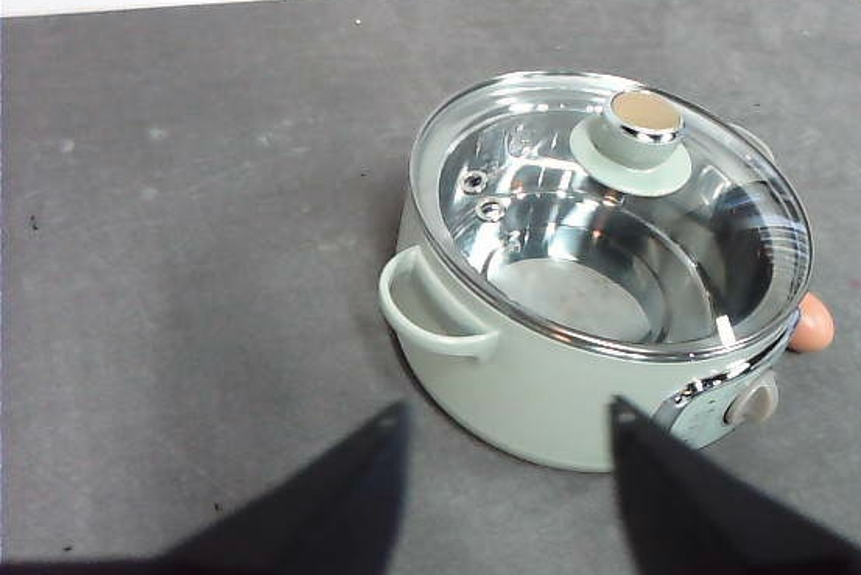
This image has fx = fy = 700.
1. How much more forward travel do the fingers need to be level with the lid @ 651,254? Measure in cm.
approx. 37.0cm
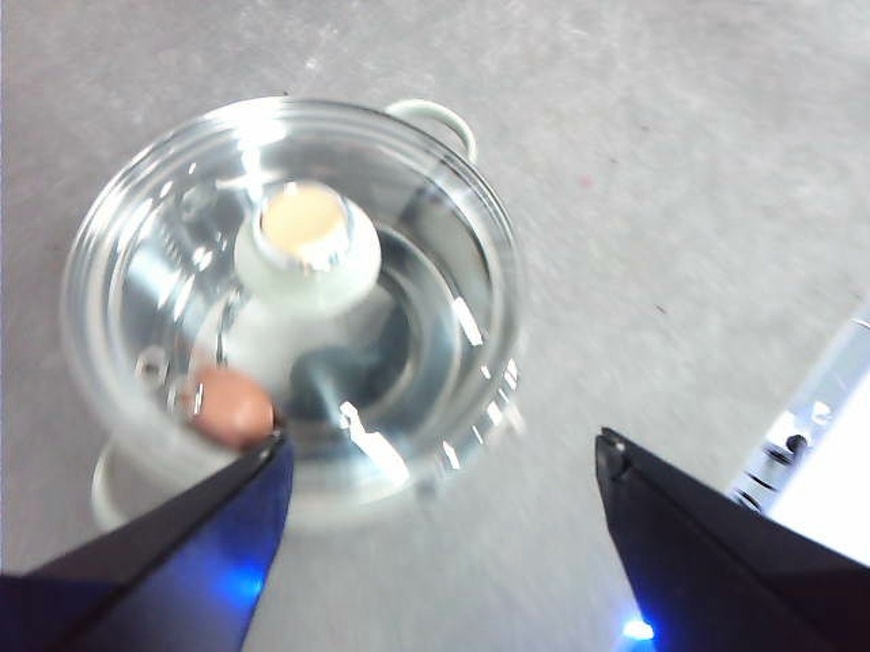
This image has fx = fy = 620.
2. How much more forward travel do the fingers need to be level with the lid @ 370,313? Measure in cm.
approx. 31.6cm
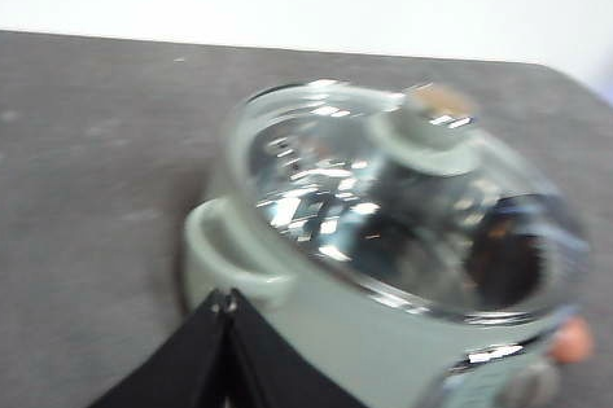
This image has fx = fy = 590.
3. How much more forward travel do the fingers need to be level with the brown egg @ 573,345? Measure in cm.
approx. 26.9cm
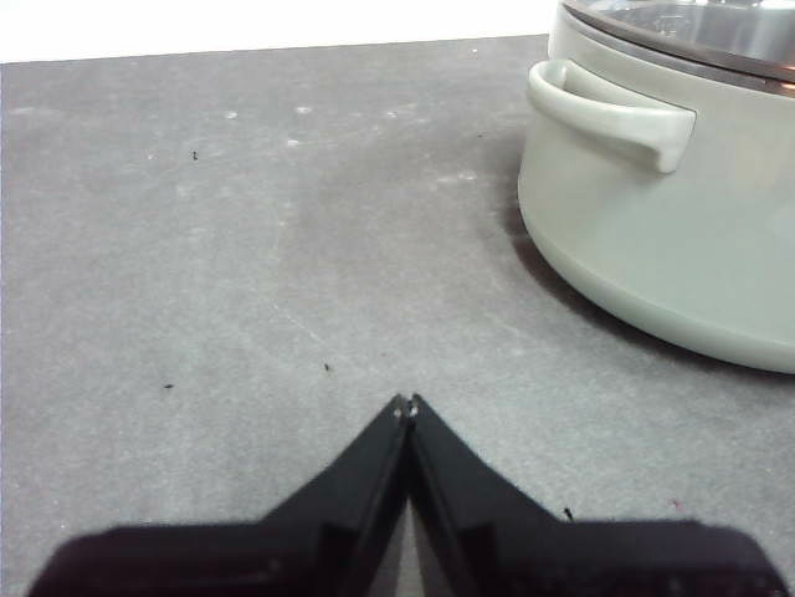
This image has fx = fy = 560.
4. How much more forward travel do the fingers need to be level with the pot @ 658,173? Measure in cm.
approx. 10.8cm
